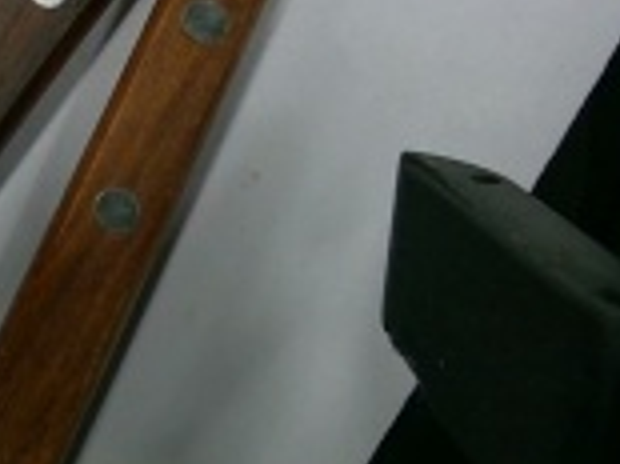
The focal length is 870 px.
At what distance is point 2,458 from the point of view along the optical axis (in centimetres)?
11.7

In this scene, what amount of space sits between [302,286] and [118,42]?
1.75 inches

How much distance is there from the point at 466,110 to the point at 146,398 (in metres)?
0.063

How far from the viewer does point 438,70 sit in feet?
0.438

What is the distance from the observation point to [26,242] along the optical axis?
0.398ft

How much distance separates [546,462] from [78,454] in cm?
7.0

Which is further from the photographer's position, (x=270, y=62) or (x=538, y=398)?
(x=270, y=62)

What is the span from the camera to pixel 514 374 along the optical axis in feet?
0.272

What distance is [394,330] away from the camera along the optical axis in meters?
0.103

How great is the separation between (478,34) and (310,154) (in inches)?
1.19

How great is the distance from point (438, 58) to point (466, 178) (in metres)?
0.043

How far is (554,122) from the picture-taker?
138mm

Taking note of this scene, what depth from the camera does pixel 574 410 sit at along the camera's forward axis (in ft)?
0.249

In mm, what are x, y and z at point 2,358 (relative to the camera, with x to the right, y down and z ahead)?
(-43, 18, 117)

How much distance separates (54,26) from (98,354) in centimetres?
4.6

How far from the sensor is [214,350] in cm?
12.8

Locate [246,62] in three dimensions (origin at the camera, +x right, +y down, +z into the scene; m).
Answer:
(-0.009, -0.025, 0.127)

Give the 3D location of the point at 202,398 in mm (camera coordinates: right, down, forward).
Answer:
(-16, 24, 128)

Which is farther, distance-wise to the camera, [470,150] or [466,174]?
[470,150]

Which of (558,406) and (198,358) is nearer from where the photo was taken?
(558,406)

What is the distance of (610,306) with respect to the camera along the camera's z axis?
75 millimetres
